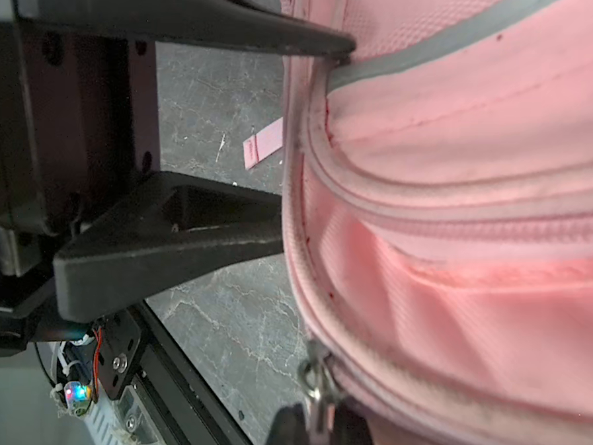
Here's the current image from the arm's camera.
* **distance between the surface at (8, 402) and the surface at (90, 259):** 0.598 metres
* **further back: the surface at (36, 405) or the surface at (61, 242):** the surface at (36, 405)
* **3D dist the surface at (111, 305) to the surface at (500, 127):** 0.106 metres
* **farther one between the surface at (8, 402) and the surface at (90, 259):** the surface at (8, 402)
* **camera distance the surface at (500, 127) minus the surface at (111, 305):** -0.044 metres
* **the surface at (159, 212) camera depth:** 0.144 metres
